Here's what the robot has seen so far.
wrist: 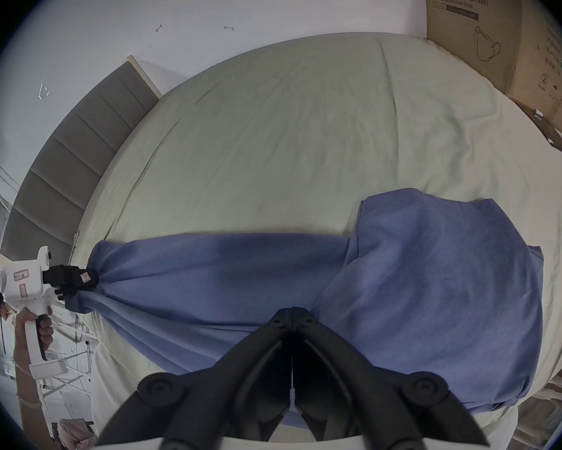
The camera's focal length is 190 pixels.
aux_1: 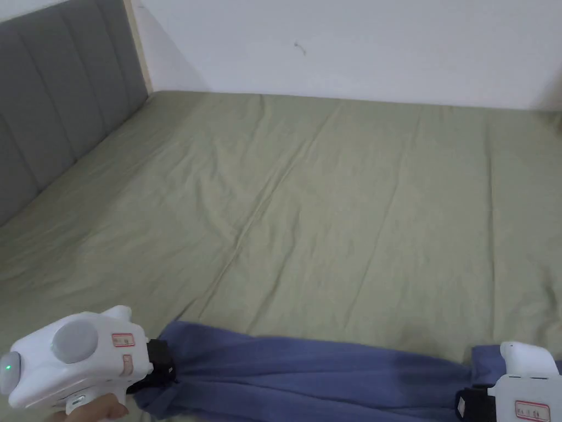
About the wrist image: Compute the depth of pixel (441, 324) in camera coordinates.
Approximately 9.3 cm

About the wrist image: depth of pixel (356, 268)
Approximately 12.1 cm

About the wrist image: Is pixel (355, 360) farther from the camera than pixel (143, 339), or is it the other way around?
Pixel (143, 339)

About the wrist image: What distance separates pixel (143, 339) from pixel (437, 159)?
Approximately 39.4 cm

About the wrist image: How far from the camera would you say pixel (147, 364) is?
Approximately 15.2 cm

